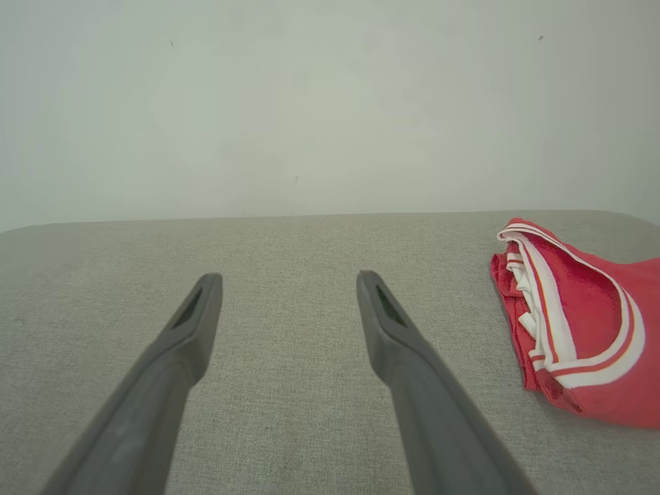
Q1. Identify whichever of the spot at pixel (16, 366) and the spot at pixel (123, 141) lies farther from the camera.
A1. the spot at pixel (123, 141)

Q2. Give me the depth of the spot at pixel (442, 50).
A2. 53.6 centimeters

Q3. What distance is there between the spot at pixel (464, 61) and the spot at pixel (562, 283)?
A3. 40.3 centimeters

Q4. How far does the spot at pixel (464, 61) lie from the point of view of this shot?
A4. 53.9 centimeters

